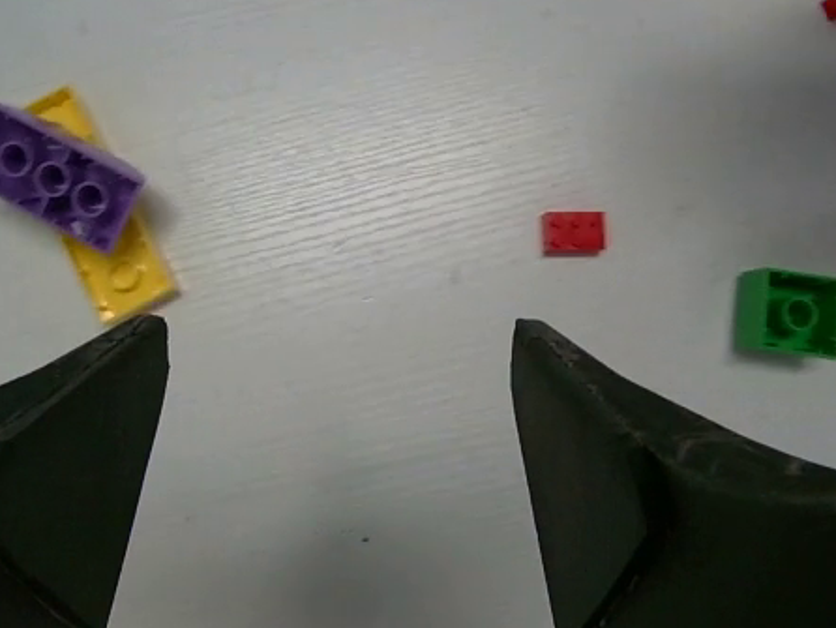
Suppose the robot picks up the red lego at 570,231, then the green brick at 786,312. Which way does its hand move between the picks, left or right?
right
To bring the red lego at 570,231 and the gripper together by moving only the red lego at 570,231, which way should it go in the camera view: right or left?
left
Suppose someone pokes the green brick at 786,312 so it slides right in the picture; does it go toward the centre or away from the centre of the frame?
away from the centre
